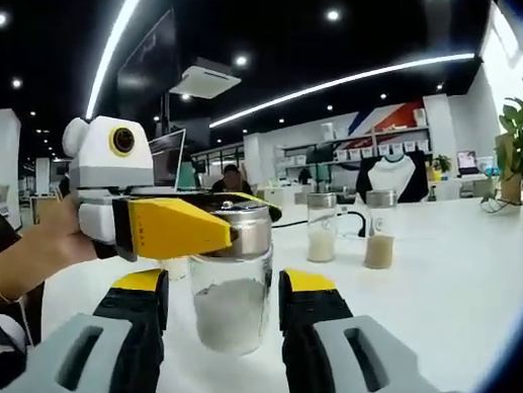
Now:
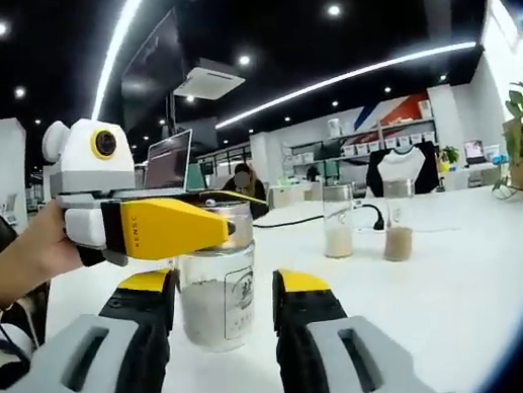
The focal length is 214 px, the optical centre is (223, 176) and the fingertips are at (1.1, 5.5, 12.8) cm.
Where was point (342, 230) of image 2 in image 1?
[325, 236]
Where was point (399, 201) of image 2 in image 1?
[381, 211]
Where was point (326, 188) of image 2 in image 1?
[310, 195]
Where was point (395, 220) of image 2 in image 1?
[377, 229]
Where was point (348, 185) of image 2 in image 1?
[334, 192]
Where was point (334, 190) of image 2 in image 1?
[318, 198]
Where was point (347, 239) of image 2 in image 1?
[329, 245]
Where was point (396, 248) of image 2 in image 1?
[376, 256]
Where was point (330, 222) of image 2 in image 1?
[314, 227]
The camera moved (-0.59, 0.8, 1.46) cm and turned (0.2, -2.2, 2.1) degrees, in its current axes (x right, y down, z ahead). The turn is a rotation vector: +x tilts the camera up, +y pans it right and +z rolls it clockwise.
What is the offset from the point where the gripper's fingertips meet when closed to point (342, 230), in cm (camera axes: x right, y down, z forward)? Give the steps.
Same point in image 1: (325, 236)
Lens distortion: too large to triangulate
Estimated depth: about 30.0 cm
Right of the camera: about 19.2 cm
Down from the camera: about 8.8 cm
Offset = (right, down, depth) - fingertips = (19.2, 8.8, 30.0) - (1.1, 5.5, 12.8) = (18.1, 3.3, 17.2) cm
Would closing now pinch that exact spot? no
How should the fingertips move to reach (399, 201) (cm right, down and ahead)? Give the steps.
Same point in image 1: (381, 211)
Lens distortion: too large to triangulate
Estimated depth: about 22.7 cm
Right of the camera: about 25.0 cm
Down from the camera: about 3.5 cm
Offset = (right, down, depth) - fingertips = (25.0, 3.5, 22.7) - (1.1, 5.5, 12.8) = (23.9, -2.0, 9.9) cm
Would closing now pinch that exact spot? no
